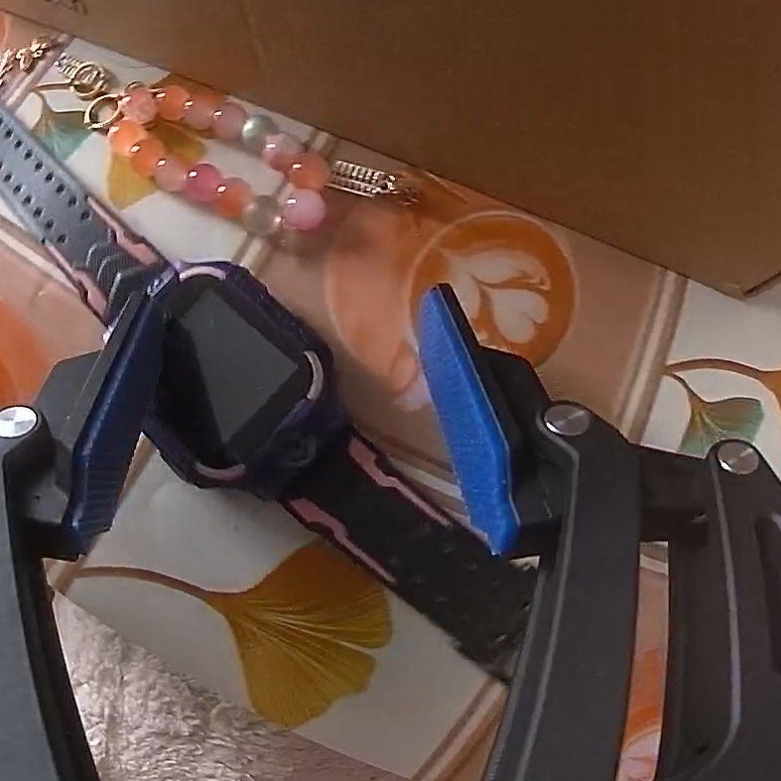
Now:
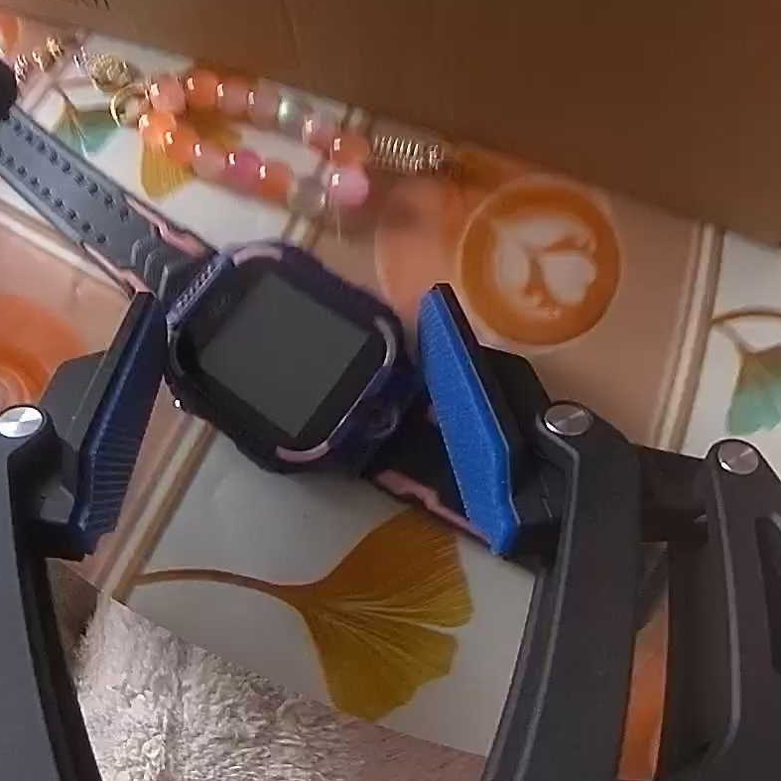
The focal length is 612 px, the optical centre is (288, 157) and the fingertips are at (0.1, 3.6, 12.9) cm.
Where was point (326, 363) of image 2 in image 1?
[256, 387]
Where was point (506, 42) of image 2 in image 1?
[463, 84]
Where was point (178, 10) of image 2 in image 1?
[150, 23]
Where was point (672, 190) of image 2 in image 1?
[635, 233]
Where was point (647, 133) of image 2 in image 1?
[606, 181]
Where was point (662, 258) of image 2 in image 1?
[618, 301]
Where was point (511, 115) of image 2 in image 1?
[470, 152]
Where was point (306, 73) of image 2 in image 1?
[270, 94]
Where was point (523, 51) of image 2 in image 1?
[479, 94]
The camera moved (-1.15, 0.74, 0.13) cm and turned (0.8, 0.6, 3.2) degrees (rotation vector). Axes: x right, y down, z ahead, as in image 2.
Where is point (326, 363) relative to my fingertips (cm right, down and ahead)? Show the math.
Same point in image 1: (256, 387)
Lens distortion: small
Without the rotation = (256, 387) rotated by (-0.8, -0.6, -3.2) degrees = (263, 399)
Parallax in x = 263 - 326 = -63 px
Pixels from centre = 263 - 288 = -25 px
Depth = (focal length × move right - pixels from centre × move ahead) / parallax = (612 × (-1.15) - (-25) × 0.13) / (-63) = (-703.8 - (-3.25)) / (-63) = -700.55 / (-63) = 11.1 cm
Right of the camera ≈ 0.7 cm
Down from the camera ≈ 3.9 cm
From the fingertips = (right, down, depth) - fingertips = (0.7, 3.9, 11.1) - (0.1, 3.6, 12.9) = (0.6, 0.3, -1.8) cm
Between the fingers? yes
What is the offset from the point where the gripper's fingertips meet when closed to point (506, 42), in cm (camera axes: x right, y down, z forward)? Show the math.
Same point in image 1: (463, 84)
Lens distortion: too large to triangulate
Depth ≈ 11.4 cm
Right of the camera ≈ 4.3 cm
Down from the camera ≈ -2.3 cm
From the fingertips = (right, down, depth) - fingertips = (4.3, -2.3, 11.4) - (0.1, 3.6, 12.9) = (4.2, -5.9, -1.5) cm
Between the fingers? no
